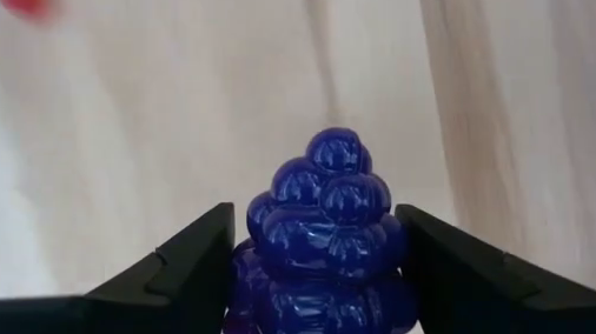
Which is the closer of the two, the spot at <336, 132> or the spot at <40, 214>?
A: the spot at <40, 214>
B: the spot at <336, 132>
Answer:
B
Depth ordering question: the spot at <177, 274> in front of the spot at <93, 265> relative to the camera?
A: No
B: Yes
Answer:
B
The spot at <14, 201> from the spot at <336, 132>, distance?
A: 91 mm
B: 143 mm
C: 223 mm
D: 59 mm
Answer:
C
Give me the range from the camera to the spot at <279, 181>.
A: 96 mm
B: 189 mm
Answer:
A
For this image, determine the depth of the spot at <299, 137>.
A: 179 mm
B: 105 mm
C: 306 mm
D: 522 mm
Answer:
A
Compute the norm of the vector from the spot at <279, 181> to the spot at <93, 265>.
A: 179 mm
B: 368 mm
Answer:
A
What's the z-distance of the spot at <14, 201> from the camera?
A: 737 mm
B: 407 mm
C: 124 mm
D: 224 mm
Answer:
D
Determine the distance from the spot at <299, 137> to the spot at <40, 214>.
A: 351 mm
B: 166 mm
Answer:
B
